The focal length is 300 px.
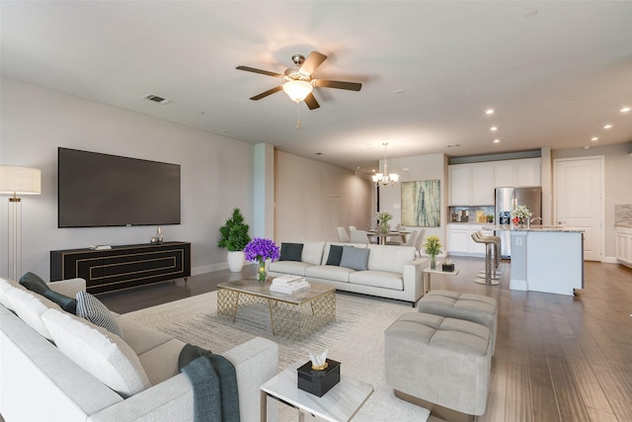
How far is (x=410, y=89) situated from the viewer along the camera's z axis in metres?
4.20

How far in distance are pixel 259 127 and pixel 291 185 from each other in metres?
2.95

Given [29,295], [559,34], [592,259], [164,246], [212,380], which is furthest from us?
[592,259]

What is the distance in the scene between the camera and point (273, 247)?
3.60 metres

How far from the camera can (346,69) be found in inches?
143

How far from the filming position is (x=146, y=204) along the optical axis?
5.32 m

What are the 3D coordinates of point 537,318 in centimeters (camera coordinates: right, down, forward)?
(271, 131, 364)

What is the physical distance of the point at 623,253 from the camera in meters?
7.01

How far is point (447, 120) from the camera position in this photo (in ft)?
18.3

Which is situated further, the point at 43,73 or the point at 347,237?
the point at 347,237

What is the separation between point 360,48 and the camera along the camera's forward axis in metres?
3.17

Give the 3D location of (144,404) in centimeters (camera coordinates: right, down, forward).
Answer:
(-56, 64, 98)

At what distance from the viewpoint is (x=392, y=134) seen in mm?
6641

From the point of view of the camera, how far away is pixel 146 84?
407 centimetres

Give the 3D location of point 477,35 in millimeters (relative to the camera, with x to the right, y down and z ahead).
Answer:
(1579, -1719, 2916)

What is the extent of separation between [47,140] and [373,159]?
25.9 feet

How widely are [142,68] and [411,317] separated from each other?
13.3ft

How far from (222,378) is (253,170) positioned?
6.63m

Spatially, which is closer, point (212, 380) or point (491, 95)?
point (212, 380)

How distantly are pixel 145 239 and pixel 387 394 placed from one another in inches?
193

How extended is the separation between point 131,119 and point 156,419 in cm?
547

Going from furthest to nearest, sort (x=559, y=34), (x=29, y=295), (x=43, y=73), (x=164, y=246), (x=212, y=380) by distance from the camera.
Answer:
1. (x=164, y=246)
2. (x=43, y=73)
3. (x=559, y=34)
4. (x=29, y=295)
5. (x=212, y=380)

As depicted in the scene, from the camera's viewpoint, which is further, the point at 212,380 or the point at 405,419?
the point at 405,419
